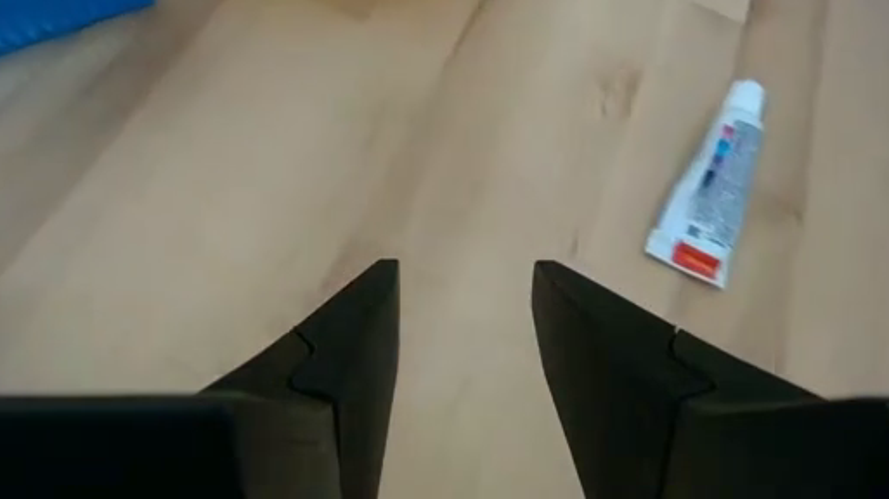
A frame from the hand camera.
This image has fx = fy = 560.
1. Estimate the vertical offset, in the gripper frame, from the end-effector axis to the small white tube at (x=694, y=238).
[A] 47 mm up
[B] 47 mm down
B
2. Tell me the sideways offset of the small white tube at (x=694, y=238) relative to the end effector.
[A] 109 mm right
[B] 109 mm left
A
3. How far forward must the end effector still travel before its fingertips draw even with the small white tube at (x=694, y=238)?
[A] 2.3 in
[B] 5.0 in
B
